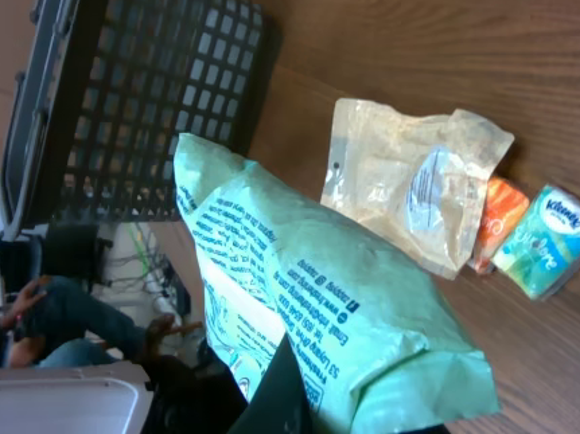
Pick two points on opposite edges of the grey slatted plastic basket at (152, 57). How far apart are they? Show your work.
True span ≈ 38.2 cm
Opposite edges: (18, 81), (254, 125)
Apparent span = √((254 - 18)² + (125 - 81)²) = 240 px
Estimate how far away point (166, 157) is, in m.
0.607
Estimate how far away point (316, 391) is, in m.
0.072
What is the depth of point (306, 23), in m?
0.633
